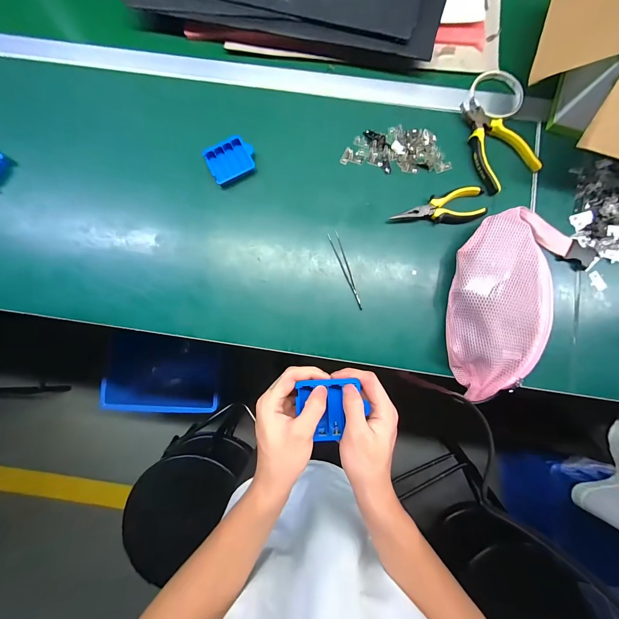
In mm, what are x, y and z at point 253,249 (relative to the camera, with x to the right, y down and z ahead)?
(-94, -101, 483)

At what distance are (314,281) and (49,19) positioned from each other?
3.605ft

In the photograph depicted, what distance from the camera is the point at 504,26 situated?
50.9cm

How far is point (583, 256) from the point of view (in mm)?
452

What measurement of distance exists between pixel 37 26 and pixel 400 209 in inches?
43.90

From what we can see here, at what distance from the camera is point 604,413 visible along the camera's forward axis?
575 mm

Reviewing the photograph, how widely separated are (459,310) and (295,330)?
249 mm

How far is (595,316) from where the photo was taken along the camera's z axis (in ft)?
1.499

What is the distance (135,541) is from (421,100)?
1.099 meters

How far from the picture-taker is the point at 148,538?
69.1 centimetres

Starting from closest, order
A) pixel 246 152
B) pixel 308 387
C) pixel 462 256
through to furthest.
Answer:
pixel 308 387, pixel 462 256, pixel 246 152

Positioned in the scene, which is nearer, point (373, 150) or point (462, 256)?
point (462, 256)

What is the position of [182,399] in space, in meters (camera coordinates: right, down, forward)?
(-0.624, 0.439, 1.416)

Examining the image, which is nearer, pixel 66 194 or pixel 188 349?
pixel 66 194

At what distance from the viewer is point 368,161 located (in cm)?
48.4

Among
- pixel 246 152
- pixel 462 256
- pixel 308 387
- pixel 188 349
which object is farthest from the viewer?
pixel 188 349

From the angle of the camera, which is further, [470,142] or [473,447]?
[473,447]

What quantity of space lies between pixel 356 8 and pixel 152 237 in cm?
49.1

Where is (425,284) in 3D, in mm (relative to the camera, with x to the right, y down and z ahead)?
(186, -39, 462)

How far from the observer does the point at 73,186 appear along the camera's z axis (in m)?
0.505

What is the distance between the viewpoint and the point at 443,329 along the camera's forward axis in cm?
44.9

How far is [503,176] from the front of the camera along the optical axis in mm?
482

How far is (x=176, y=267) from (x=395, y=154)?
409mm
